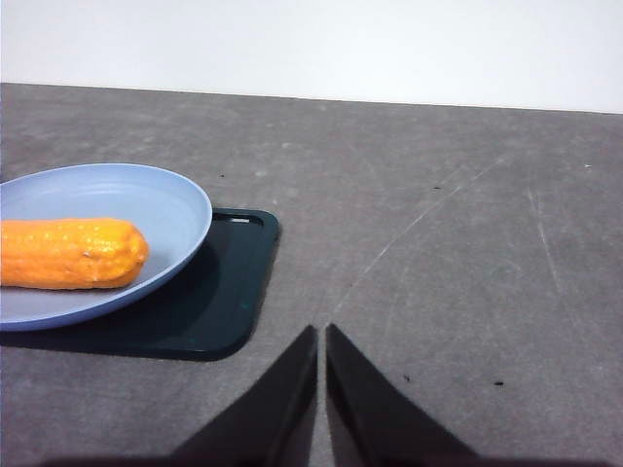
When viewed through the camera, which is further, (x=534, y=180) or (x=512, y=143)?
(x=512, y=143)

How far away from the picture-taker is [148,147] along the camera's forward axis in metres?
0.518

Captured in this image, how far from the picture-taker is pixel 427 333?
28.3cm

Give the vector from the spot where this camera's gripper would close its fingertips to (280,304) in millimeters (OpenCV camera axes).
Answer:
(-27, 20, 179)

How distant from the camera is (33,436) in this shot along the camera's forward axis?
21.6 cm

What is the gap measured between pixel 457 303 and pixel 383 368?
0.083m

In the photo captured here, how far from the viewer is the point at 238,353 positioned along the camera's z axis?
0.264 meters

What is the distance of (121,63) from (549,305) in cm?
68.8

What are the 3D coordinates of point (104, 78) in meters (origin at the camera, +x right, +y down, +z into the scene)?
(-0.345, -0.247, 0.709)

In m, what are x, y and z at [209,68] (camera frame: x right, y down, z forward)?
(-0.172, -0.257, 0.693)

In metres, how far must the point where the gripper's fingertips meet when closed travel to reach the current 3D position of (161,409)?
0.151

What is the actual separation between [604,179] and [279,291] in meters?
0.397

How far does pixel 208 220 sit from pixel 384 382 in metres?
0.262

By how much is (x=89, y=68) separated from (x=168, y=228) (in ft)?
1.608

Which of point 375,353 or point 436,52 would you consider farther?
point 436,52

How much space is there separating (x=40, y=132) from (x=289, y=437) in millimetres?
599

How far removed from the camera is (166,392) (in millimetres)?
241

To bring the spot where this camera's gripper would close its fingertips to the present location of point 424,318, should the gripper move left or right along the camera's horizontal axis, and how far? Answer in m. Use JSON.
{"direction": "right", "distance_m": 0.070}

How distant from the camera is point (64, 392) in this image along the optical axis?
23.8 centimetres

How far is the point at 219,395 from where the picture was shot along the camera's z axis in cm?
24.0

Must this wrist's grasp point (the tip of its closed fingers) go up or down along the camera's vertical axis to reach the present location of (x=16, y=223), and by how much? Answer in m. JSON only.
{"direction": "up", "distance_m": 0.035}

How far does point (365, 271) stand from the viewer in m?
0.334

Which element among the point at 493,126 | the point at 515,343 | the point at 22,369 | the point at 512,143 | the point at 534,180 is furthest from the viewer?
the point at 493,126

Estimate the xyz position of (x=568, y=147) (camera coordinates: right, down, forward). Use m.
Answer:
(0.318, -0.108, 0.564)

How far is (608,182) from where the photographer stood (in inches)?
18.89

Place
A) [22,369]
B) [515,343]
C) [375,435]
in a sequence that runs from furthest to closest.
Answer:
1. [515,343]
2. [22,369]
3. [375,435]

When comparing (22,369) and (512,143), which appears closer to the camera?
(22,369)
